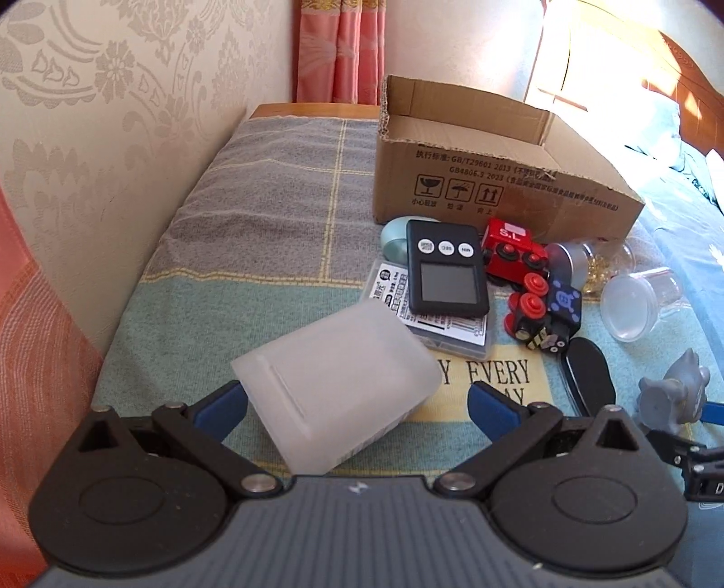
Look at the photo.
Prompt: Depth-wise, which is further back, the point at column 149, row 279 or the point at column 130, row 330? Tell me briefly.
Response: the point at column 149, row 279

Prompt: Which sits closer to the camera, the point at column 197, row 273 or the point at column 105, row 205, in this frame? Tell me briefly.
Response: The closer one is the point at column 105, row 205.

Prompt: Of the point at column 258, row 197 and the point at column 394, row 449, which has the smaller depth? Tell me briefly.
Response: The point at column 394, row 449.

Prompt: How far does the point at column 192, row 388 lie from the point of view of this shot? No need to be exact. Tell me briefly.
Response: Roughly 0.17 m.

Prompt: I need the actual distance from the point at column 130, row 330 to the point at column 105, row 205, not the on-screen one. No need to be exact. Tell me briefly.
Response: 0.09 m or so.

